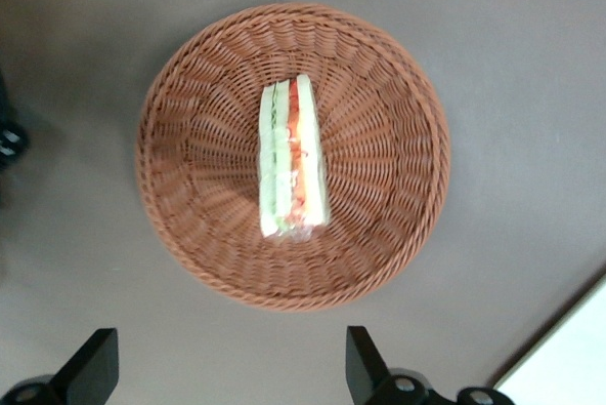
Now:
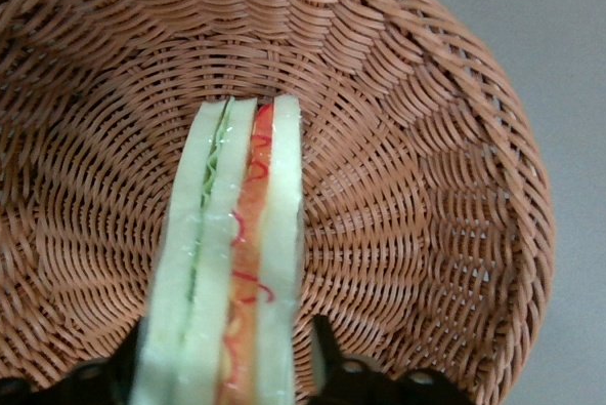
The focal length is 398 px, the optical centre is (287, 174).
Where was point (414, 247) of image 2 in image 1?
[387, 140]
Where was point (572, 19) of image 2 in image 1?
[442, 1]
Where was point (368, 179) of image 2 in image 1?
[353, 108]
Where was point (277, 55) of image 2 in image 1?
[294, 57]
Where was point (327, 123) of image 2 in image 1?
[326, 85]
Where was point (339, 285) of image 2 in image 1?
[351, 168]
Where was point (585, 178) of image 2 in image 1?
[476, 83]
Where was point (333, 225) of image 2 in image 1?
[340, 135]
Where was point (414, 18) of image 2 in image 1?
[349, 27]
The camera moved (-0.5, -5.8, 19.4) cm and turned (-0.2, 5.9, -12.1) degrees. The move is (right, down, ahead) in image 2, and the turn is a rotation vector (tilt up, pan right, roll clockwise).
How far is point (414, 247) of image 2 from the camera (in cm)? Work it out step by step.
Same point in image 1: (387, 140)
Lens distortion: small
Without the rotation = (387, 140) rotated by (0.2, -5.9, 12.1) degrees = (350, 156)
Parallax in y = 156 − 247 = -91 px
Pixels from centre = 156 − 174 = -18 px
Depth = (focal length × move down − pixels from centre × move ahead) / parallax = (398 × (-5.8) − (-18) × 19.4) / (-91) = (-2308.4 − (-349.2)) / (-91) = -1959.2 / (-91) = 21.5 cm
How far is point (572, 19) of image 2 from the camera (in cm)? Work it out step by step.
Same point in image 1: (442, 1)
Lens distortion: small
Without the rotation = (442, 1) rotated by (0.2, -5.9, 12.1) degrees = (428, 37)
Parallax in x = 428 − 572 = -144 px
Pixels from centre = 428 − 287 = 141 px
Depth = (focal length × move right − pixels from centre × move ahead) / parallax = (398 × (-0.5) − 141 × 19.4) / (-144) = (-199 − 2735.4) / (-144) = -2934.4 / (-144) = 20.4 cm
